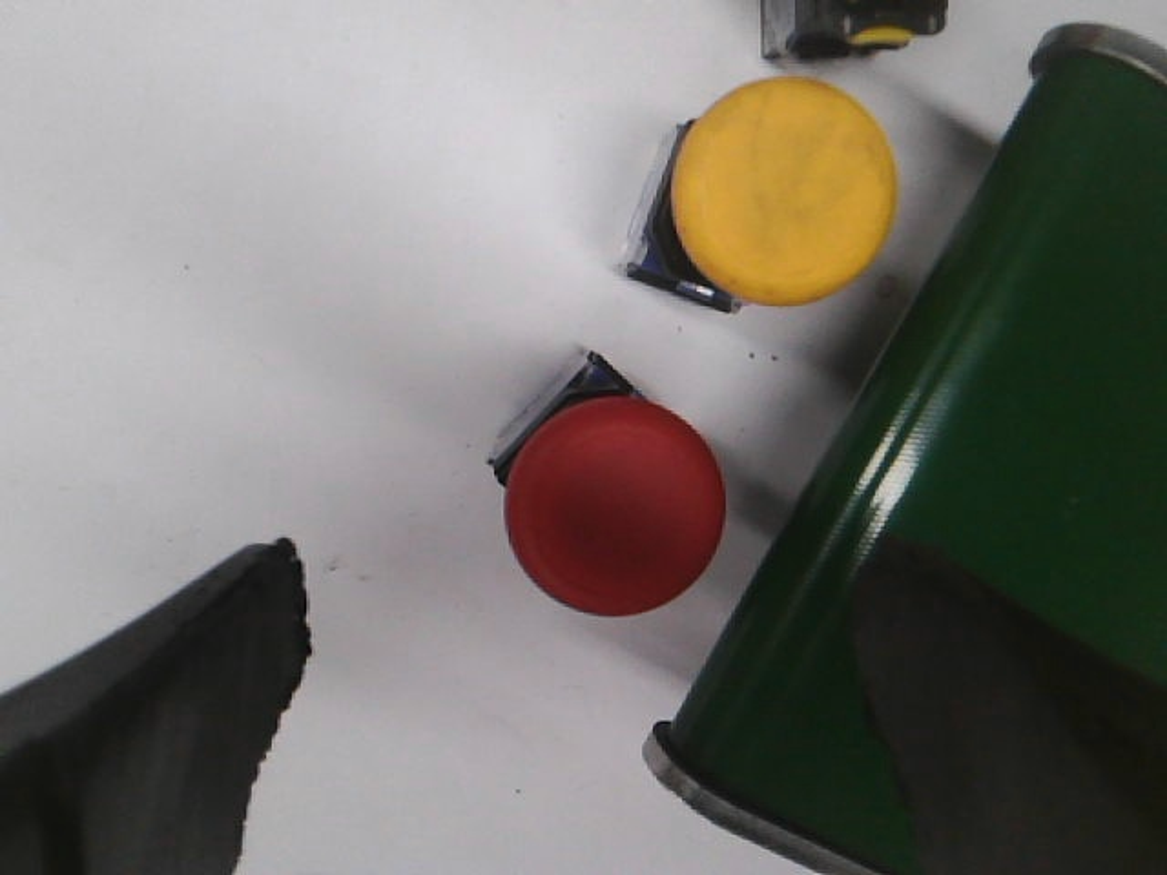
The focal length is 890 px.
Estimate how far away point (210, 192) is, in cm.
21.1
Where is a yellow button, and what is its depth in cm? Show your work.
Position in the image: (784, 174)
Edge pixels: (783, 77), (783, 303)
Apparent size = 303 - 77 = 226 px
Real size ~ 3.7 cm
Distance from the camera = focal length * real size / apparent size = 890 * 3.7 / 226 = 14.6 cm
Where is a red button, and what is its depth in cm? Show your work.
Position in the image: (613, 487)
Edge pixels: (538, 583), (691, 430)
Apparent size = sqrt((691 - 538)**2 + (583 - 430)**2) = 216 px
Real size ~ 3.7 cm
Distance from the camera = focal length * real size / apparent size = 890 * 3.7 / 216 = 15.2 cm
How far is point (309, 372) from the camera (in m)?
0.218
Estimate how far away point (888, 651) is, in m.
0.102
